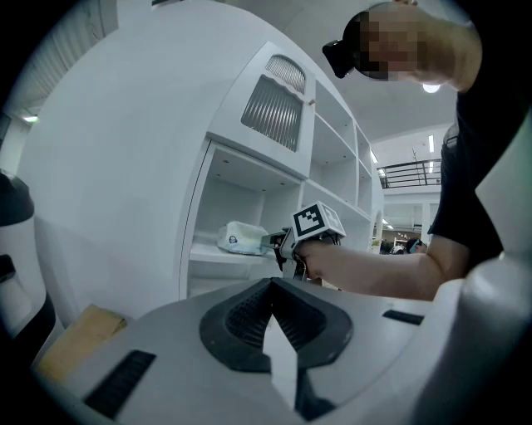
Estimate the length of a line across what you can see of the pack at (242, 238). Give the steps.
True size ≈ 7.5 cm
Opposite edges: (240, 253), (246, 224)
Apparent size = √((246 − 240)² + (253 − 224)²) = 30 px
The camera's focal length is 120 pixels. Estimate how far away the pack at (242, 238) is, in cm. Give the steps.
Depth = focal length × true size / apparent size = 120 × 7.5 / 30 = 30.0 cm
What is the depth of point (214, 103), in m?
0.23
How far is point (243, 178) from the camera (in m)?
0.41
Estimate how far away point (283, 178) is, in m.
0.36
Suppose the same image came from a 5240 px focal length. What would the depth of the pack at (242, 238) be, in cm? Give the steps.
Depth = focal length × true size / apparent size = 5240 × 7.5 / 30 = 1310.0 cm
